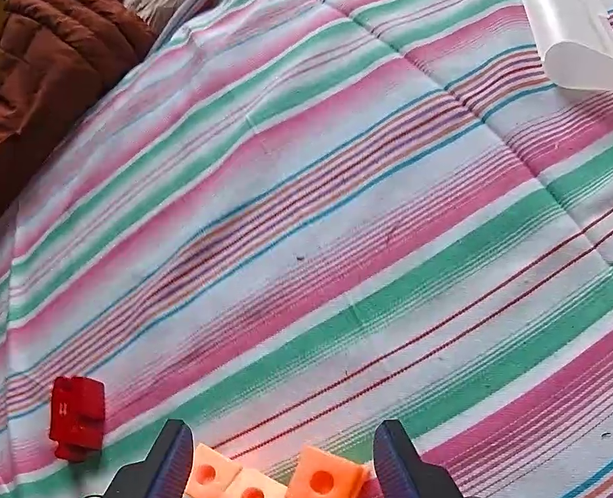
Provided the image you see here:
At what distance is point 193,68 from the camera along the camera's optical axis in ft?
0.960

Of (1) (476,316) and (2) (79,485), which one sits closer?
(1) (476,316)

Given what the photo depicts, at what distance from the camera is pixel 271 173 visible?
0.687 ft

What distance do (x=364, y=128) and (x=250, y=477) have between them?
16.8 centimetres

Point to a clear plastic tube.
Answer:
[569,21]

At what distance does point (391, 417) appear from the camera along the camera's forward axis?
0.132m

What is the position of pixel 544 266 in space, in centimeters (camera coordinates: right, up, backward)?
(9.1, -0.3, -13.6)

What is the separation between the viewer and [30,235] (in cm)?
29.0

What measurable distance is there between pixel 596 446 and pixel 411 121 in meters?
0.163

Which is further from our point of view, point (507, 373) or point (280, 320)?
point (280, 320)

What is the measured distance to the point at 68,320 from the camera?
8.78 inches

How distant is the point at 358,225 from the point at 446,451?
0.099 metres

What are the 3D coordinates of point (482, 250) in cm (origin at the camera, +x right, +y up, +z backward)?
(6.9, 0.1, -14.9)

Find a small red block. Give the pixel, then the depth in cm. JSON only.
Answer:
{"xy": [77, 417], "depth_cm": 16.9}

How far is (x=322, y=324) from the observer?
16.0 cm

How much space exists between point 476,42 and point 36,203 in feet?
1.199

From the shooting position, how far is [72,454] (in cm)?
16.5

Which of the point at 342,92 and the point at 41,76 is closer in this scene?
the point at 342,92

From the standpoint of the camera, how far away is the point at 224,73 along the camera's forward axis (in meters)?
0.272
